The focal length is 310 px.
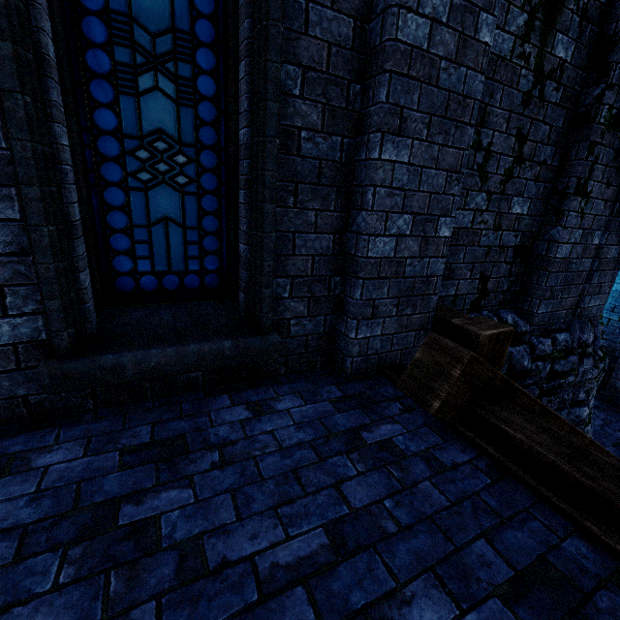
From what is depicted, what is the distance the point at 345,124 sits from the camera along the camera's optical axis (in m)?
2.44

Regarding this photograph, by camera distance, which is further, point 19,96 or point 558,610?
point 19,96

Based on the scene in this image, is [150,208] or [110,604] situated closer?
[110,604]

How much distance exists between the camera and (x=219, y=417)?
2.31 meters

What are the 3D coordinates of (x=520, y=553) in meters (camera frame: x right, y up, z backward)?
(1.04, -1.20, -1.53)

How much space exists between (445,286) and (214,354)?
2667mm

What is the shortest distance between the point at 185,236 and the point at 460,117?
248 centimetres

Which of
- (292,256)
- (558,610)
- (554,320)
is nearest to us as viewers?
(558,610)

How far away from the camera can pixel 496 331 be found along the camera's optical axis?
2.21 metres

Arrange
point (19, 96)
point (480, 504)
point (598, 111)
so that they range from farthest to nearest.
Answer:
1. point (598, 111)
2. point (480, 504)
3. point (19, 96)

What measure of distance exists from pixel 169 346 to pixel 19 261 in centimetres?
97

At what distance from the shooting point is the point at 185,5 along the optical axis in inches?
84.0

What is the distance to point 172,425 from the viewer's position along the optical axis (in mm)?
2189

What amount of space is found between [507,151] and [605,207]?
1.89 metres

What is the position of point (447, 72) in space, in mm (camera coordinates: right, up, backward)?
(1046, 1815, -2365)

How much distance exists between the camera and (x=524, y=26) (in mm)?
2895

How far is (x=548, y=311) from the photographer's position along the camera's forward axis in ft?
13.8

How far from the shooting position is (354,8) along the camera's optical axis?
2.20 meters

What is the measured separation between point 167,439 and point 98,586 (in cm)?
84

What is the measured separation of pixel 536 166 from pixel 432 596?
4.22m

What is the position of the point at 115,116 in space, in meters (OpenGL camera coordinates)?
(-1.35, 1.35, -2.16)

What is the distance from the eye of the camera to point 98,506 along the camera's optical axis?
160 centimetres

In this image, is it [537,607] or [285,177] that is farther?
[285,177]
